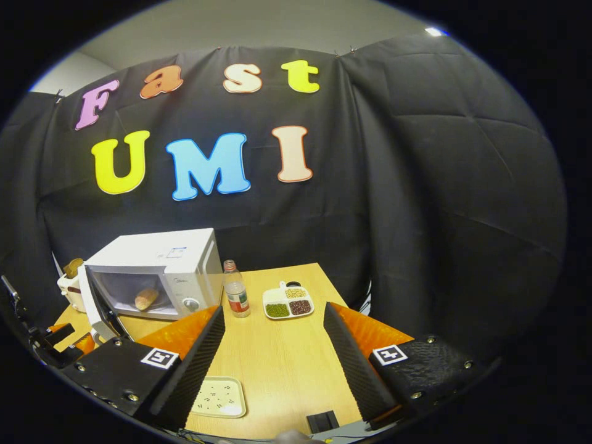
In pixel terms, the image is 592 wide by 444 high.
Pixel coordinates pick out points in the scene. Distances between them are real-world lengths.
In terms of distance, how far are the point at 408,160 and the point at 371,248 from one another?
0.449 metres

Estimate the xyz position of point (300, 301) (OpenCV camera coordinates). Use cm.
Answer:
(1.8, 28.3, 57.9)

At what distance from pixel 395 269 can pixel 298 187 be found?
1.915 ft

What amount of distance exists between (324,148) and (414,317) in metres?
0.930

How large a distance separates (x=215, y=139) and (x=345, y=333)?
881 millimetres

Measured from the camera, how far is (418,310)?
58.0 cm

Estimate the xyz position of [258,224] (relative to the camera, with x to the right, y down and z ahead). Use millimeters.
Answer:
(-169, 11, 885)

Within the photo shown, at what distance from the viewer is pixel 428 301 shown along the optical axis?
21.65 inches

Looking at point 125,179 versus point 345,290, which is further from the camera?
point 345,290

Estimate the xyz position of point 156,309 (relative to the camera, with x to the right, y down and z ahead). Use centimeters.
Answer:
(-42.1, 31.1, 44.0)

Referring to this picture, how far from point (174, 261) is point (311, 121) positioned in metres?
0.878

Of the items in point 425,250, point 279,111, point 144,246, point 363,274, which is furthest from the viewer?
point 363,274

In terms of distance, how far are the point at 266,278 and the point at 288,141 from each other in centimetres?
67.9

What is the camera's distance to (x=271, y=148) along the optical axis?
82.0 cm

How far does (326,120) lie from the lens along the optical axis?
33.63 inches

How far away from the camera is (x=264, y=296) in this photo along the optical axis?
603mm

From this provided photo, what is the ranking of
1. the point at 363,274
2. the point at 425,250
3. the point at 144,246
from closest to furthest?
the point at 144,246
the point at 425,250
the point at 363,274

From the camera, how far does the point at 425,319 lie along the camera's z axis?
54.2 cm

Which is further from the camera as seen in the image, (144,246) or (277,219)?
(277,219)

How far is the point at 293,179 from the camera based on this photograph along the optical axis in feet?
2.893

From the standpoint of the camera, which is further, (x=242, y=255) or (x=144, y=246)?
(x=242, y=255)

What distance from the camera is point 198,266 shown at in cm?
41.6

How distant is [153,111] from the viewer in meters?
0.583
